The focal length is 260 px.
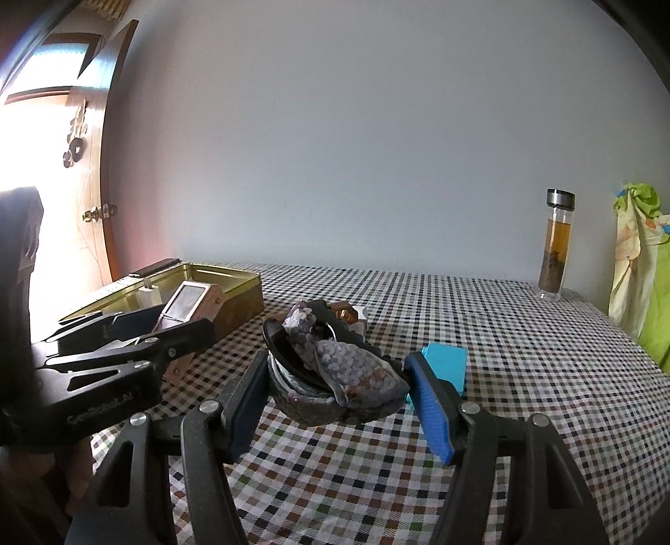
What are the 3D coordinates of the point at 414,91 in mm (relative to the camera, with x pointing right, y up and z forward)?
(161, 409, 401)

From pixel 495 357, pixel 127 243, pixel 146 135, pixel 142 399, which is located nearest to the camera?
pixel 142 399

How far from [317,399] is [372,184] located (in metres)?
0.489

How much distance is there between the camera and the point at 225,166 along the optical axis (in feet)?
1.874

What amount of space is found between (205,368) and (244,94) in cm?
64.2

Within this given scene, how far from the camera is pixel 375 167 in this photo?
484 mm

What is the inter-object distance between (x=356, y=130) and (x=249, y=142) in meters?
0.266

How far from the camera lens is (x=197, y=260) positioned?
69.2 centimetres

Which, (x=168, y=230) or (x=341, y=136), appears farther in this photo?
(x=168, y=230)

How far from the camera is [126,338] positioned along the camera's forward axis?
0.131 meters

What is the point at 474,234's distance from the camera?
0.473 meters

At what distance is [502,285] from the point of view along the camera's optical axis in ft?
1.496

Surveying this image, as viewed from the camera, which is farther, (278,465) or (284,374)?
(278,465)

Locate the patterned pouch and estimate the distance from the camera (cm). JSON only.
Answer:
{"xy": [347, 369], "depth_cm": 9.5}

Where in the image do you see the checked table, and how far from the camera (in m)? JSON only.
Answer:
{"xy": [523, 356], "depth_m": 0.233}

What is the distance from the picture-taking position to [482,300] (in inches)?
15.26

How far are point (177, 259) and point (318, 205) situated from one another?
452 mm

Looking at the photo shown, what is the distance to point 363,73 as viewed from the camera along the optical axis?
41.1cm

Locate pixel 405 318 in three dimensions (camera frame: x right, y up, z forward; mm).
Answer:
(92, -41, 337)
